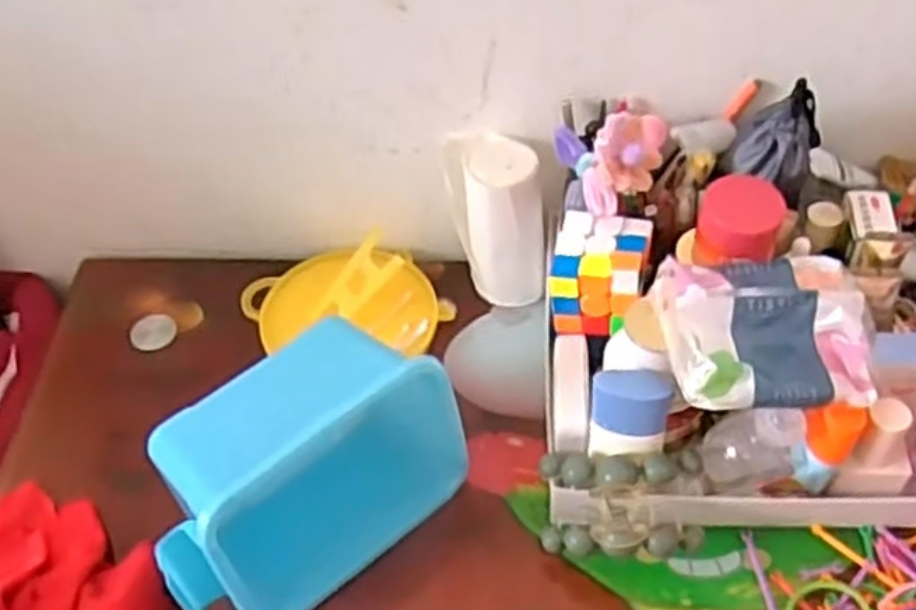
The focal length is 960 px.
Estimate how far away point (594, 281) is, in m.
0.586
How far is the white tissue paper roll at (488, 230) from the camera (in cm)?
69.6
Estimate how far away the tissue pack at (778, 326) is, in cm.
53.4
